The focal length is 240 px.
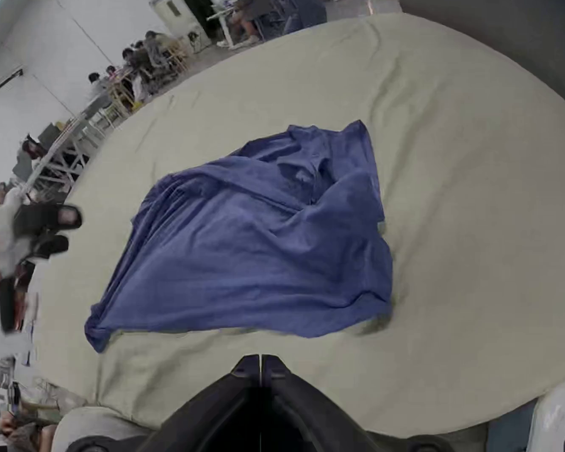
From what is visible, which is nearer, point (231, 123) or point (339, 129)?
point (339, 129)

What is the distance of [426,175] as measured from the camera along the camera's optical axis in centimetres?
28.9

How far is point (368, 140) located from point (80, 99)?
360.05 inches

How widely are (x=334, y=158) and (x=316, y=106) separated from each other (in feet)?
0.627

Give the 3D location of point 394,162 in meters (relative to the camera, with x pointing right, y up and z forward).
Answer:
(0.161, 0.093, 0.318)

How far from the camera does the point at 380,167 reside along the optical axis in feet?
1.054

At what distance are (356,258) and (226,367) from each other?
0.191m

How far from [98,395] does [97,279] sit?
26.1 cm

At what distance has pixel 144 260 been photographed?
1.192 feet

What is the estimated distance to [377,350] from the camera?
20.1 cm

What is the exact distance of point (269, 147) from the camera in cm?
42.0

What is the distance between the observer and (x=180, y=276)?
0.317 metres

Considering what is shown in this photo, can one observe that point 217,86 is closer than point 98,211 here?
No

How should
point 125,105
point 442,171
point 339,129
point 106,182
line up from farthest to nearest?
1. point 125,105
2. point 106,182
3. point 339,129
4. point 442,171

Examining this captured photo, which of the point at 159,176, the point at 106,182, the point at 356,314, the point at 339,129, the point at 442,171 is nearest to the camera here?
the point at 356,314

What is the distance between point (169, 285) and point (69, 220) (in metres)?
0.172

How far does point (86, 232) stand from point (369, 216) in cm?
76.8

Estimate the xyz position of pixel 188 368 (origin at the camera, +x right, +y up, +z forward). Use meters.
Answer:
(-0.115, -0.177, 0.248)

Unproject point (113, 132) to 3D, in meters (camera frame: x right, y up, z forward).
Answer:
(-1.067, 0.644, 1.232)

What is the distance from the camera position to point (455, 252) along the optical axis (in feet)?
0.735

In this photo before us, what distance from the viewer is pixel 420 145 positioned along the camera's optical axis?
0.319 m

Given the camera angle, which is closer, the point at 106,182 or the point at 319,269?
the point at 319,269

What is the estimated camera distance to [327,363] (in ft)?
0.688
